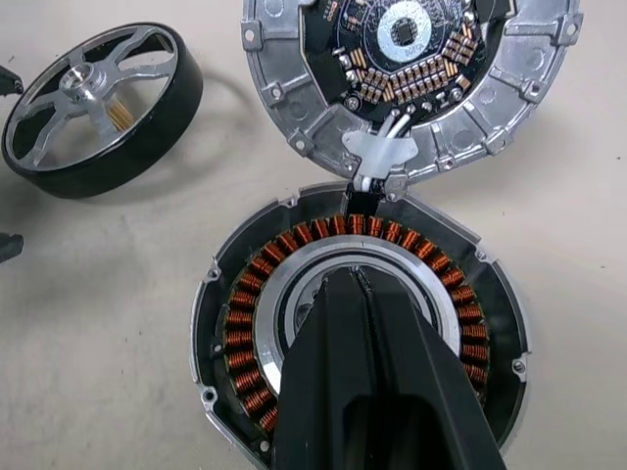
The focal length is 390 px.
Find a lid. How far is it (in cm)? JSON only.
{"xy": [399, 92], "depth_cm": 11.8}
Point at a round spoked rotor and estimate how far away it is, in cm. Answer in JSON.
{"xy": [114, 103], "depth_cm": 14.9}
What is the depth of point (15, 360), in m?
0.12
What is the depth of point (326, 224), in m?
0.13
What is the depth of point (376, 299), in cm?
7.6
